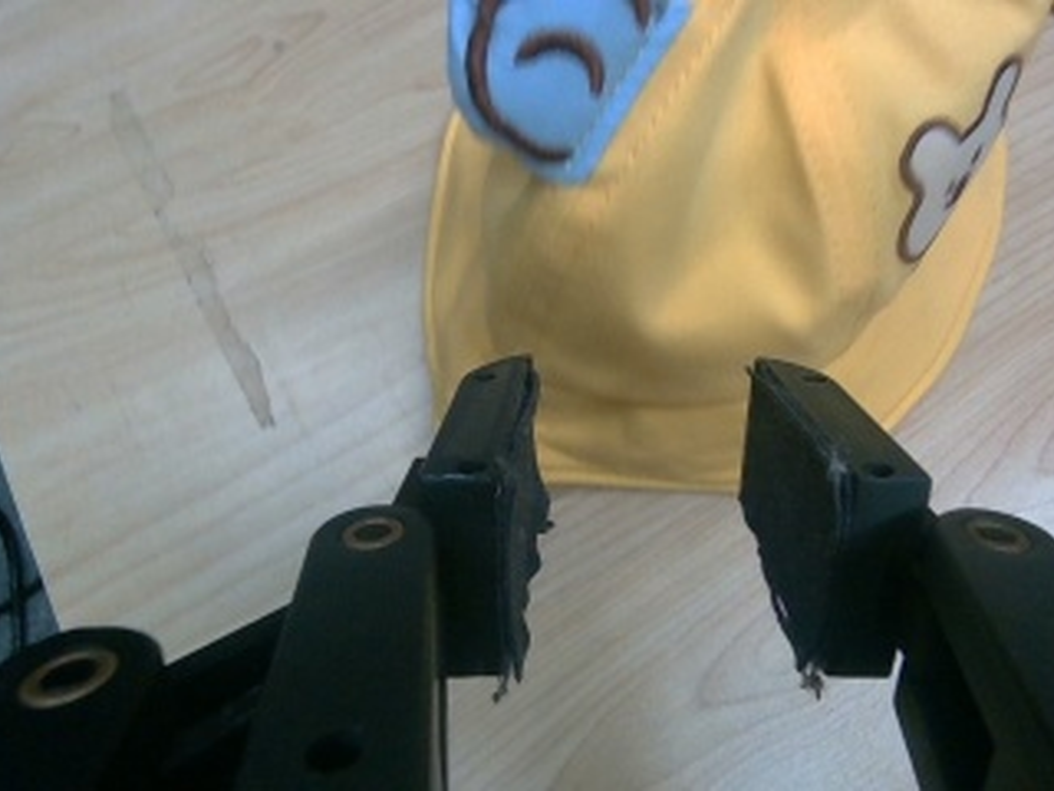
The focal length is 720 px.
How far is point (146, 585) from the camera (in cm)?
21.4
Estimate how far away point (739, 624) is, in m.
0.207
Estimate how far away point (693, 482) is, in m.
0.213
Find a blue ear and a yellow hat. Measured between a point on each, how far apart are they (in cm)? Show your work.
Blue ear: at (554, 57), depth ≈ 12.1 cm
Yellow hat: at (752, 215), depth ≈ 15.8 cm
Offset in the image plane ≈ 4.6 cm
Depth offset = 15.8 - 12.1 = 3.7 cm
Straight-line distance = sqrt(offset in the image plane^2 + depth offset^2) = sqrt(4.6^2 + 3.7^2) = 5.9 cm
